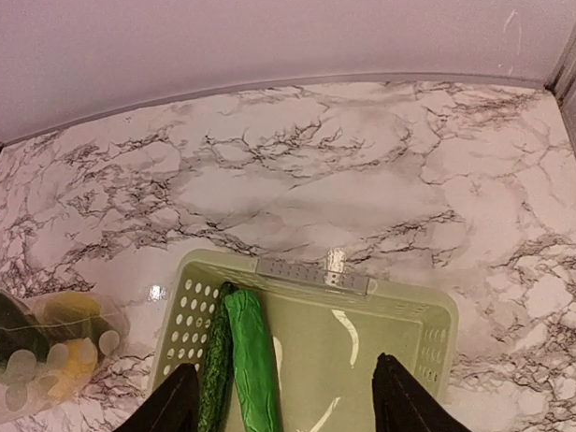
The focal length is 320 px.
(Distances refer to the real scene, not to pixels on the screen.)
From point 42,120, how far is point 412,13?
695 mm

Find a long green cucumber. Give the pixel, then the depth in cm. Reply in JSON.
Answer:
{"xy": [254, 363], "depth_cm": 25.6}

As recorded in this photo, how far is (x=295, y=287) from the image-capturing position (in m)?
0.253

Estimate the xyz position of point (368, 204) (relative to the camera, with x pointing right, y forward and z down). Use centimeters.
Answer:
(8.1, 31.6, -1.2)

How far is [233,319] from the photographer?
272 mm

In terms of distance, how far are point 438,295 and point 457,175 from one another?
0.165 m

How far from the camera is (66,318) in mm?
257

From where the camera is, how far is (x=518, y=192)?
281mm

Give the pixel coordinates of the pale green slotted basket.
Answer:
(310, 270)

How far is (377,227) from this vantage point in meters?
0.305

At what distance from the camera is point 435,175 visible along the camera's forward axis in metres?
0.310

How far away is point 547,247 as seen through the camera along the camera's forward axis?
254 millimetres

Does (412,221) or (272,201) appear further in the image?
(272,201)

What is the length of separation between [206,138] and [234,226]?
0.132 m

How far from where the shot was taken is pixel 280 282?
247 mm

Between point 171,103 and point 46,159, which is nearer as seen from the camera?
point 171,103

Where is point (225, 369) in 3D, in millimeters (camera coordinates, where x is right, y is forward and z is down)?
(-56, 268, 140)

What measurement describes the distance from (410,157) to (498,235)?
124 mm

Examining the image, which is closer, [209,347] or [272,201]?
[209,347]
